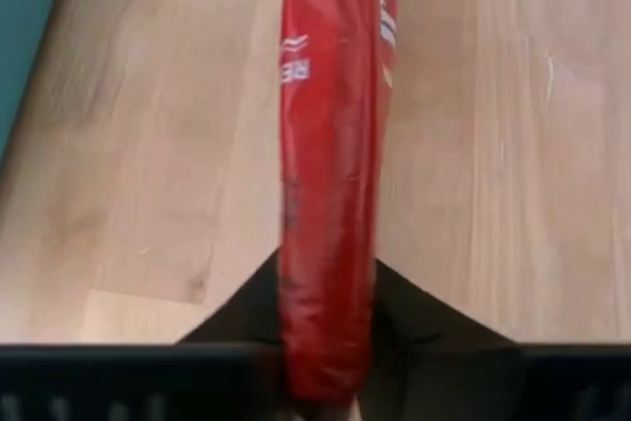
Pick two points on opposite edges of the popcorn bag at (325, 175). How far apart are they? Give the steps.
Physical span ≈ 1.6 cm
Edge pixels: (282, 172), (376, 179)
Apparent span = sqrt((376 - 282)^2 + (179 - 172)^2) = 94 px
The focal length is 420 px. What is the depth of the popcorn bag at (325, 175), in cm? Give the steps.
Depth = focal length * physical span / apparent span = 420 * 1.6 / 94 = 7.1 cm
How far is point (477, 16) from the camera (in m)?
0.175
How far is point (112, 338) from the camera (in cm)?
16.1
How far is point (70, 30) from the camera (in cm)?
20.2
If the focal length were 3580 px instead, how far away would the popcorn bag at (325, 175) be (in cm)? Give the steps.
Depth = focal length * physical span / apparent span = 3580 * 1.6 / 94 = 60.9 cm
